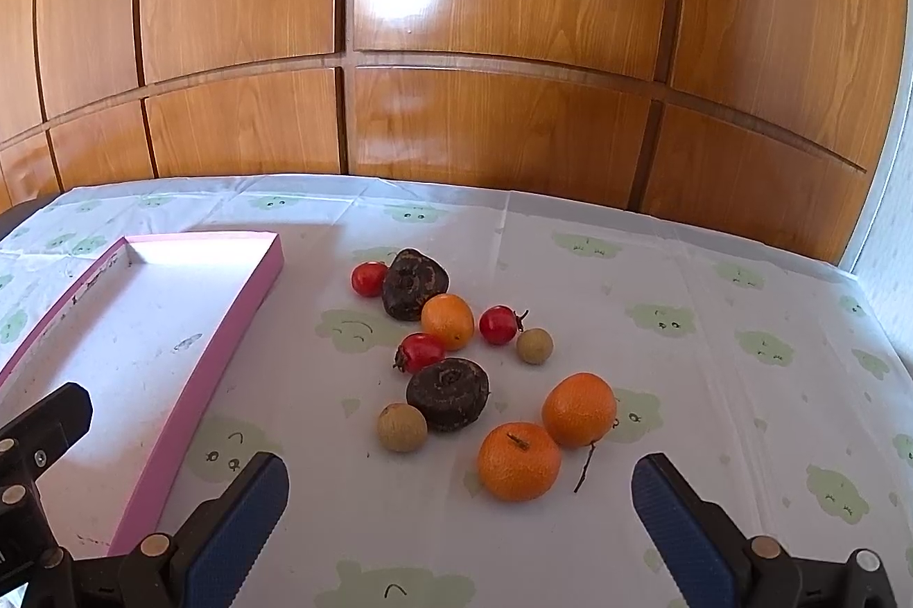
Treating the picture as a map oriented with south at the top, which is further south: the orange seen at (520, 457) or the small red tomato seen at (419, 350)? the small red tomato
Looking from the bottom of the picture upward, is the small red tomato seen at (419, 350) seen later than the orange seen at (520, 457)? yes
